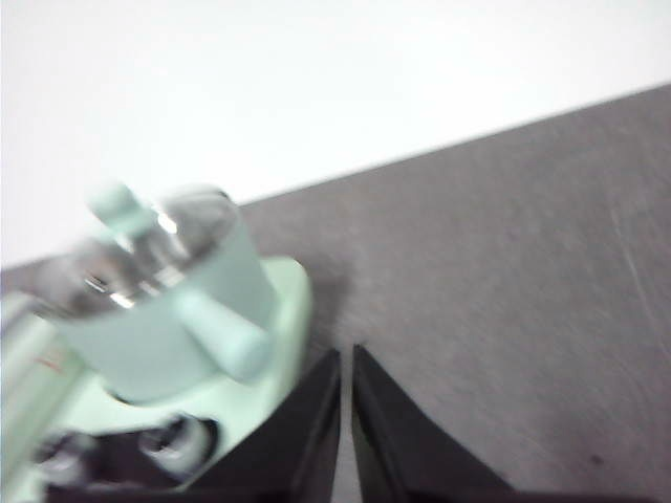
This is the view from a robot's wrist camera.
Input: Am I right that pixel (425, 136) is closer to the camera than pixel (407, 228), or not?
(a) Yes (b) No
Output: b
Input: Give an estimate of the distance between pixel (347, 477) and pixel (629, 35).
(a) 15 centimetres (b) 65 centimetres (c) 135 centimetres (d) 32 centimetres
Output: b
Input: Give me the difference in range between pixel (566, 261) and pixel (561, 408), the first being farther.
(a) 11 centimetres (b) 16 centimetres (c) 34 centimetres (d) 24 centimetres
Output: a
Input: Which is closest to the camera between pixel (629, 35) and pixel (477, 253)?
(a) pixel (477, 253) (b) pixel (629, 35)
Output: a
